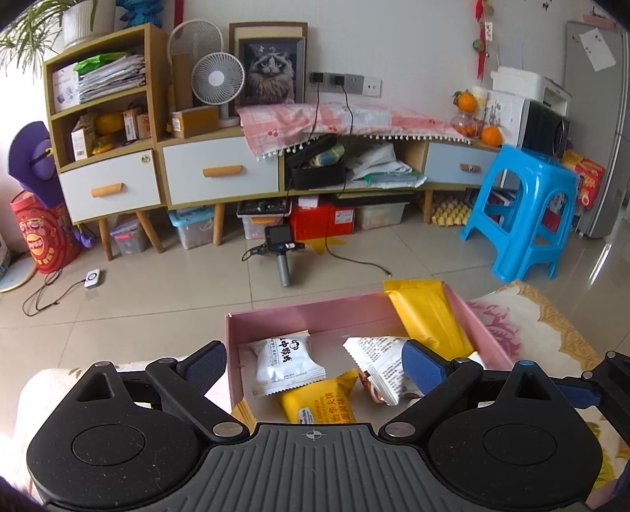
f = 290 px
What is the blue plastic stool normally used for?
It is normally used for sitting on.
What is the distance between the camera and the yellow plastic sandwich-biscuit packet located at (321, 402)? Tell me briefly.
It's roughly 205 mm from the lens.
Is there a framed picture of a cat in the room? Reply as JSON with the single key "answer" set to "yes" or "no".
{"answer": "yes"}
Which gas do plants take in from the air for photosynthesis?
Plants take in carbon dioxide for photosynthesis.
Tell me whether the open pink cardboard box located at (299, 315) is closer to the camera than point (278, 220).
Yes
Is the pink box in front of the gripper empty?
No, it isn't.
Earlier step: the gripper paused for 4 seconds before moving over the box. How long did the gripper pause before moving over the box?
It paused for 4 seconds.
